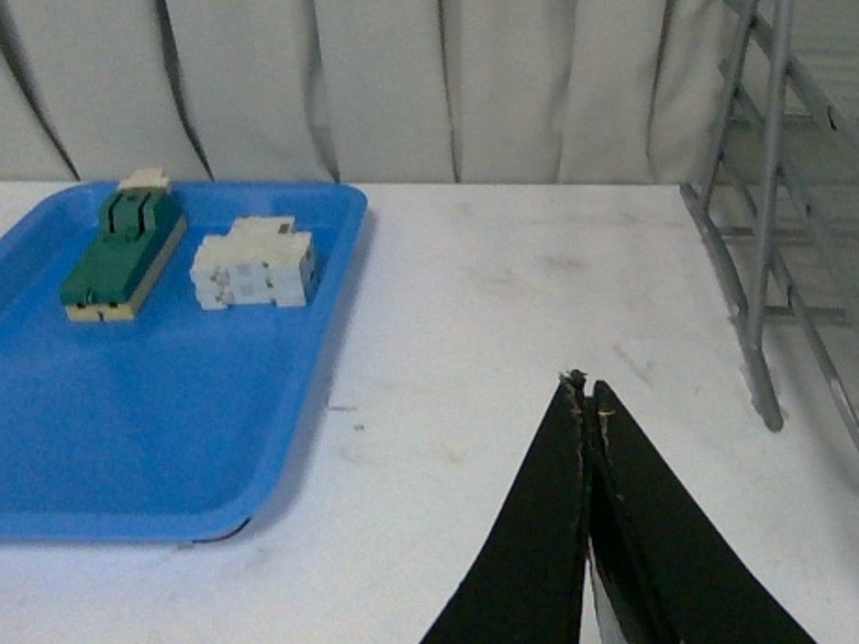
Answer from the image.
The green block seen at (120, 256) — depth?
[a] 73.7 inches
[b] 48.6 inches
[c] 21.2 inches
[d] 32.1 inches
[c]
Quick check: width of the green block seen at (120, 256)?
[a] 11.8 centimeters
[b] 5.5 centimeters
[b]
